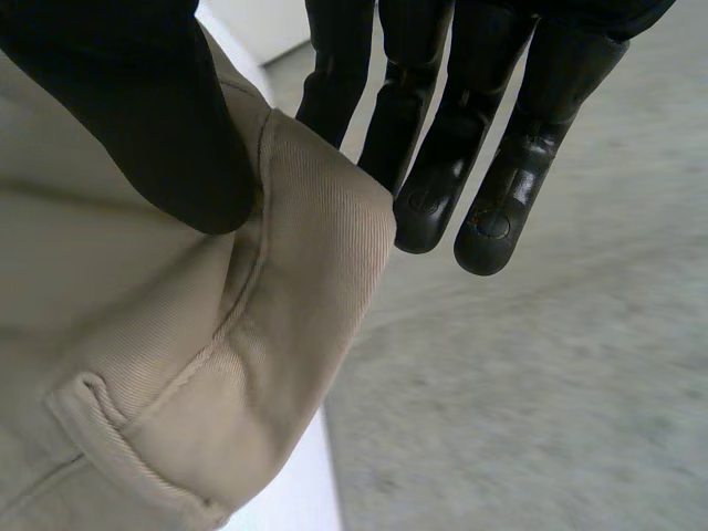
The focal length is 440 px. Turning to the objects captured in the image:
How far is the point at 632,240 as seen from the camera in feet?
1.740

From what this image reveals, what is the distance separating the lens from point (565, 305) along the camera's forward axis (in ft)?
1.772

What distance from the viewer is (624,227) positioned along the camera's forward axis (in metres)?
0.538

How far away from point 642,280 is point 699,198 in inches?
4.70

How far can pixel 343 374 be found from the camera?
0.634 m

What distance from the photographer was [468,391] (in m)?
0.560

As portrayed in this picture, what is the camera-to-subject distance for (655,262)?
514 mm

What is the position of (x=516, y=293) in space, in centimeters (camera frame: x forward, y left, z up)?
(56.9, -21.7, -4.2)

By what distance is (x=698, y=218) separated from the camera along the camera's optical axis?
509 millimetres

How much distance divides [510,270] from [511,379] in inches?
5.58

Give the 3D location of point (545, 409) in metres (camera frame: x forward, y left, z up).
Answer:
(0.518, -0.234, -0.177)

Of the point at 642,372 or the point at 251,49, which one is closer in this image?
the point at 642,372

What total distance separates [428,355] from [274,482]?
0.250 meters

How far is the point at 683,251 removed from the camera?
50.6 centimetres

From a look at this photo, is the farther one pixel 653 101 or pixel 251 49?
pixel 251 49

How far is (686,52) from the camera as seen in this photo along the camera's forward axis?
1.857ft

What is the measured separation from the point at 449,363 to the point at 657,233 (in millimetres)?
298

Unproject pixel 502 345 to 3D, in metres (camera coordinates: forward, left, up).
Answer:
(0.558, -0.196, -0.107)

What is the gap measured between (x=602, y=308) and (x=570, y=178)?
0.581ft

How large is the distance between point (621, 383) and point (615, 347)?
1.58 inches
